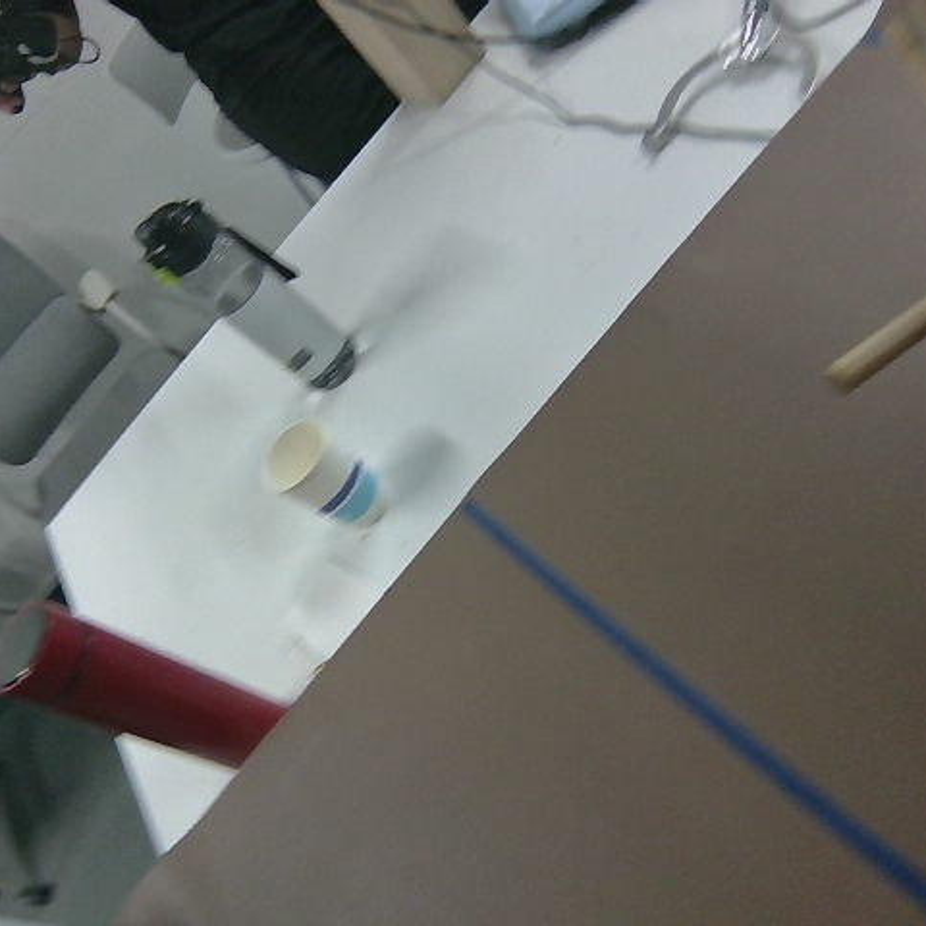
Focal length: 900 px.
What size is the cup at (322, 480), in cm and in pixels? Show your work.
True size ≈ 11.7 cm
Endpoints: (276, 439), (371, 524)
Size in pixels = √((371 - 276)² + (524 - 439)²) = 127 px
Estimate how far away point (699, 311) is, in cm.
52.2
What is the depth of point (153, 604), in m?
0.942
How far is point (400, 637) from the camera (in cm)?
53.8
